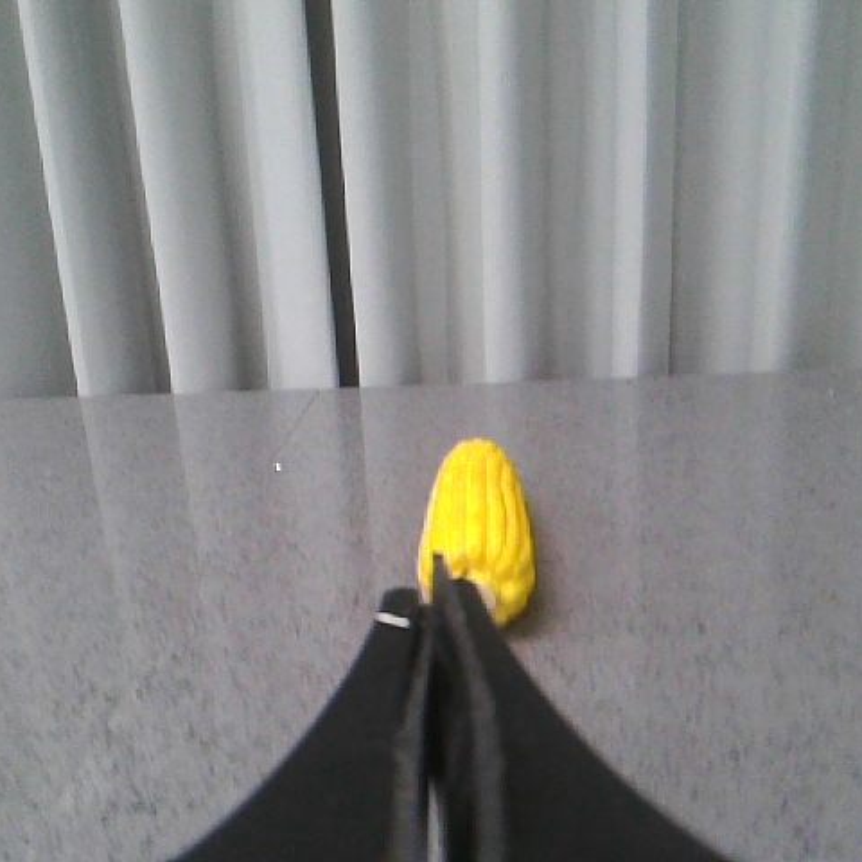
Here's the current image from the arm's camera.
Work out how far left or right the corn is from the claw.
Approximately 2.1 centimetres to the right.

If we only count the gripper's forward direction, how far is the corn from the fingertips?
Approx. 24.4 centimetres.

